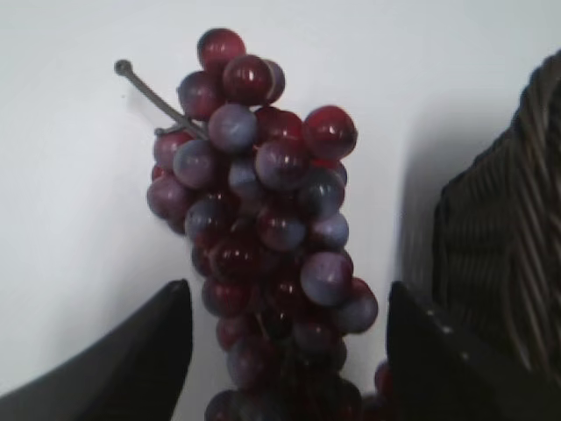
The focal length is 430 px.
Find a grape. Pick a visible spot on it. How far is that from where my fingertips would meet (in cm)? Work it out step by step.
Where the fingertips would meet: at (291, 314), depth ≈ 12.0 cm
Grape: at (262, 237), depth ≈ 15.2 cm
Ahead = object depth - fingertip depth = 15.2 - 12.0 = 3.2 cm
Right of the fingertips ≈ -0.9 cm
Down from the fingertips ≈ -1.9 cm
Straight-line distance = sqrt(ahead^2 + right^2 + down^2) = sqrt(3.2^2 + (-0.9)^2 + (-1.9)^2) = 3.8 cm
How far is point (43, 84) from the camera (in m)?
0.199
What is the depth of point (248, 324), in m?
0.170
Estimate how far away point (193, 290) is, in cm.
20.6
